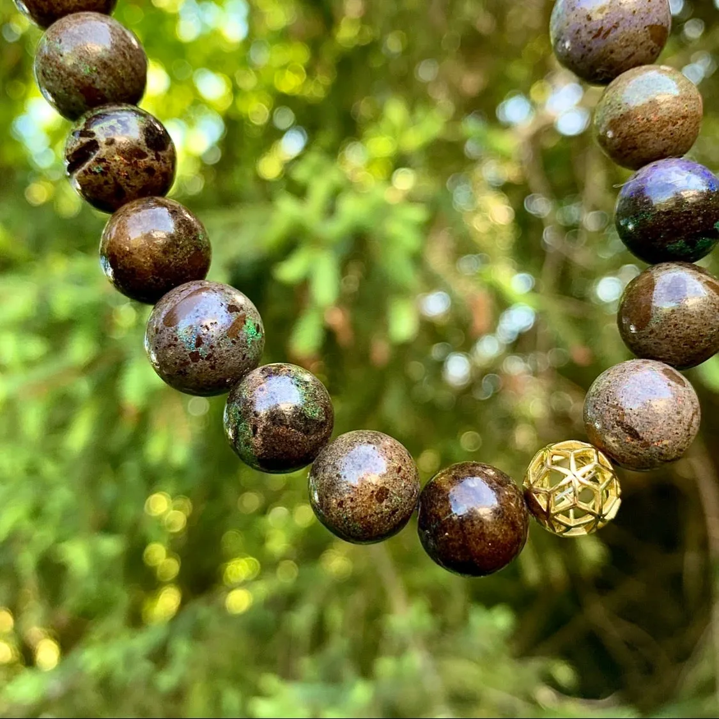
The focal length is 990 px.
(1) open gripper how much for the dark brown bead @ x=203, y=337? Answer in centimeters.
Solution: Maybe 1.3 centimeters.
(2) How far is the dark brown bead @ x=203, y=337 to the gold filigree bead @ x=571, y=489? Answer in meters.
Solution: Looks like 0.042 meters.
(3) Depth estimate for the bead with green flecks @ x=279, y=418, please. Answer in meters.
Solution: 0.104 meters, roughly.
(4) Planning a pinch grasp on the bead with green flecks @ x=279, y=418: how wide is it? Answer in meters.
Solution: I'd estimate 0.012 meters.
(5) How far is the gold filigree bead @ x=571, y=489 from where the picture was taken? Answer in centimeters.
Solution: I'd say 10.3 centimeters.
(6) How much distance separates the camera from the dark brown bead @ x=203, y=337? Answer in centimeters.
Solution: That's 10.4 centimeters.
